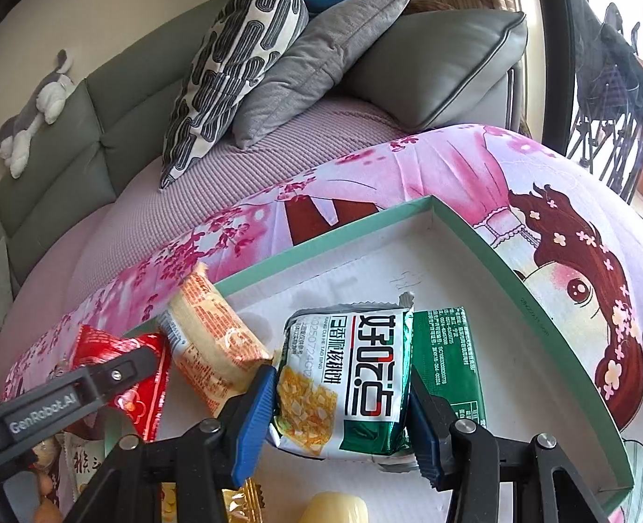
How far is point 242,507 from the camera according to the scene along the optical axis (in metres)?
0.090

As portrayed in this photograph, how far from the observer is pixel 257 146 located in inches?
16.66

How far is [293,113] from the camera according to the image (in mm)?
434

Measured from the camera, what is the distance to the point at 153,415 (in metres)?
0.136

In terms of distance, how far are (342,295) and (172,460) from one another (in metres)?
0.152

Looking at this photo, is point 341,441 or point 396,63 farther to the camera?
point 396,63

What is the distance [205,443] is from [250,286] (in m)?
0.149

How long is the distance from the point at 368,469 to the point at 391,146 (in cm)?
32.3

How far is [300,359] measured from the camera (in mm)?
106

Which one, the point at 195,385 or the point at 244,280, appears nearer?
the point at 195,385

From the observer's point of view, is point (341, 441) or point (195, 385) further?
point (195, 385)

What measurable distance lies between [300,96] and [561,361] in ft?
1.560

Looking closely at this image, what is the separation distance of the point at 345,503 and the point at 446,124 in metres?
0.434

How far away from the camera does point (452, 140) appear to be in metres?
0.300

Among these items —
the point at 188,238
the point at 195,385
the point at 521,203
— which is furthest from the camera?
the point at 188,238

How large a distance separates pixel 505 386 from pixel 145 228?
479 mm

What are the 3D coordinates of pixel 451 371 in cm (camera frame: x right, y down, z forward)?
(5.9, 4.9, 11.5)

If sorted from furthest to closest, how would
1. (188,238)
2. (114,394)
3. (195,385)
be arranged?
(188,238), (195,385), (114,394)

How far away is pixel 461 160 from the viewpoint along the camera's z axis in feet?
0.876

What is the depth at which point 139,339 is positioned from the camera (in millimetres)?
156

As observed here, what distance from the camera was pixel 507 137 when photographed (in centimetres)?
28.7

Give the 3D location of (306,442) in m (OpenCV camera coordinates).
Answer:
(-0.006, 0.065, 0.089)

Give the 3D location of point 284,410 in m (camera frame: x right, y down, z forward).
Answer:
(-0.015, 0.055, 0.097)
